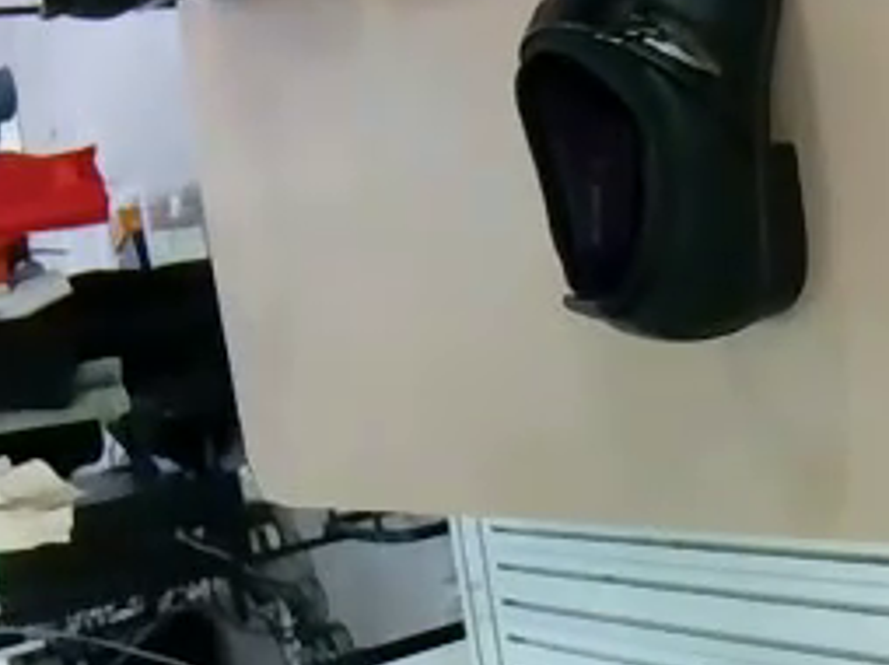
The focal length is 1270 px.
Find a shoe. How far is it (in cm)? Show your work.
Position in the image: (649, 50)
Edge pixels: (523, 46), (774, 29)
Size in the image = sqrt((774 - 523)^2 + (46 - 29)^2) = 252 px
True size: about 10.1 cm
Distance from the camera = focal length * true size / size in the image = 1270 * 10.1 / 252 = 50.9 cm
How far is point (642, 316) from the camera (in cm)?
50.3
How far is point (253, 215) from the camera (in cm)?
90.8
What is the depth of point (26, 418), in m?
1.79
